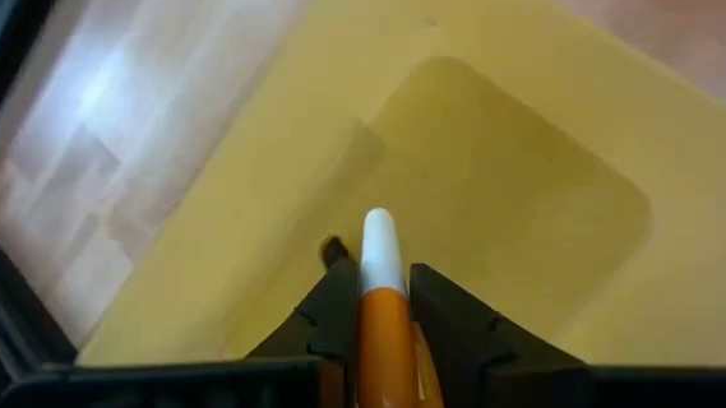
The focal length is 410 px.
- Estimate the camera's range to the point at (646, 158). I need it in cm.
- 14.5 cm
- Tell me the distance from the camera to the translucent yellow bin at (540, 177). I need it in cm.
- 15.5 cm
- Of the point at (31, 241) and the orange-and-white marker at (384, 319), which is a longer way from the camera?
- the point at (31, 241)
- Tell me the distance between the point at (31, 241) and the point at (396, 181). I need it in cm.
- 22.7 cm
